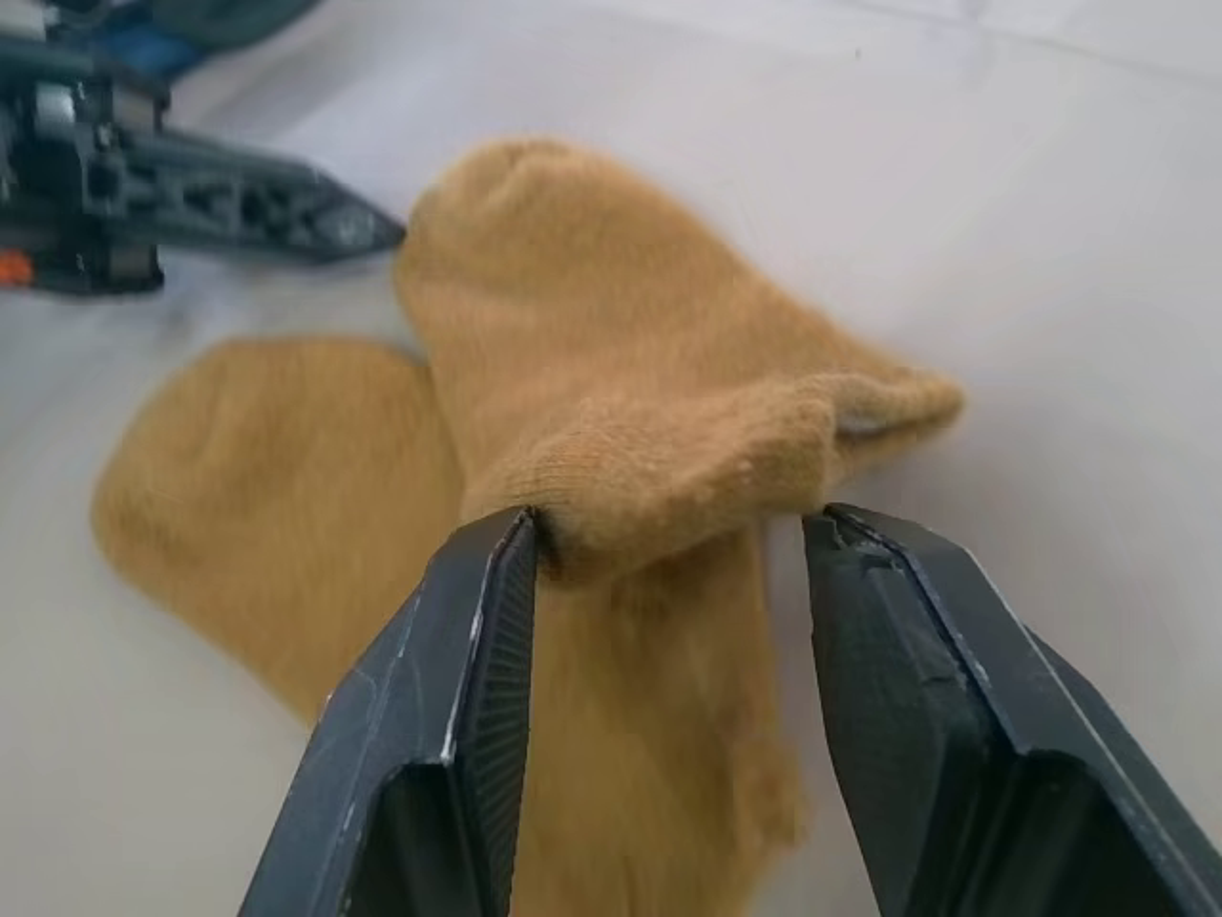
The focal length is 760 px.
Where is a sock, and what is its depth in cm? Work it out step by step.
Location: (277, 491)
Edges: (185, 619), (390, 351)
Apparent size = sqrt((390 - 185)^2 + (619 - 351)^2) = 337 px
True size ≈ 7.1 cm
Distance from the camera = focal length * true size / apparent size = 760 * 7.1 / 337 = 16.0 cm
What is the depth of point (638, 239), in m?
0.161
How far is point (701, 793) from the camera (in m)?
0.099
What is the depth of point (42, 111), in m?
0.177
